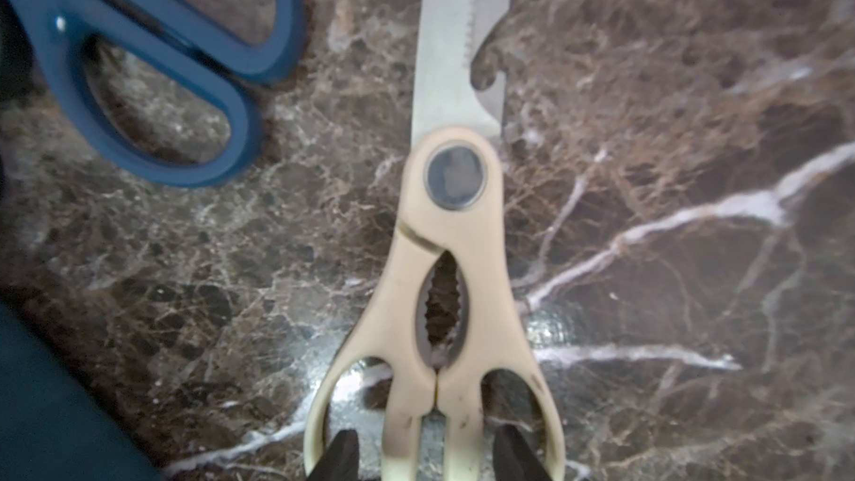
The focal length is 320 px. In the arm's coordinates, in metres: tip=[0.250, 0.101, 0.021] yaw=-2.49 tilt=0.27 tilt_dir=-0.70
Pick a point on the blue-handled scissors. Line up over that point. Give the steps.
Blue-handled scissors: pixel (64, 14)
Where the gripper would land: (422, 443)
Error right in the picture ≈ -0.088 m
Error up in the picture ≈ 0.110 m
Picture right, in the arm's axes = (cos(yaw), sin(yaw)) = (cos(-2.49), sin(-2.49)) = (-0.795, -0.606)
Picture up, in the arm's axes = (-sin(yaw), cos(yaw)) = (0.606, -0.795)
Move = error right × picture right + error up × picture up = -0.088 × (-0.795, -0.606) + 0.110 × (0.606, -0.795) = (0.137, -0.034) m
Goal = tip + move = (0.250, 0.101) + (0.137, -0.034) = (0.387, 0.067) m
Distance to move = √(0.137² + (-0.034)²) = 0.141 m
Lined up to begin with (within 0.02 m)? 0.141 ≥ 0.02, so no
